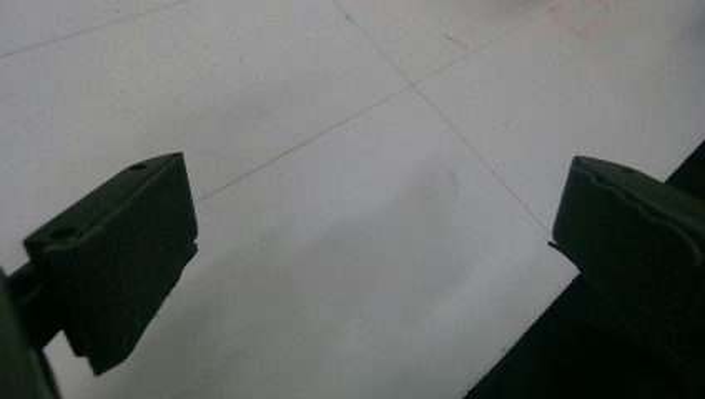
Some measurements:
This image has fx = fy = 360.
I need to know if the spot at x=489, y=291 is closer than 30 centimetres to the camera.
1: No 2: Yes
2

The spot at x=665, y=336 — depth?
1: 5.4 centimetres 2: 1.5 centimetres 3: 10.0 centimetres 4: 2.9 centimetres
1

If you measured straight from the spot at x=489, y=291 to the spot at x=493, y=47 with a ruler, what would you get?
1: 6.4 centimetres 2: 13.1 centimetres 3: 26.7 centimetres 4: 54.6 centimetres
2

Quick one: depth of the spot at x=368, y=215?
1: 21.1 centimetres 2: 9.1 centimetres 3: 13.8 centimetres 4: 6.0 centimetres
3

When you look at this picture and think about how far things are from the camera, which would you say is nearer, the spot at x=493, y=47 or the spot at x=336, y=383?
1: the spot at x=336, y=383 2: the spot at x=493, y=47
1

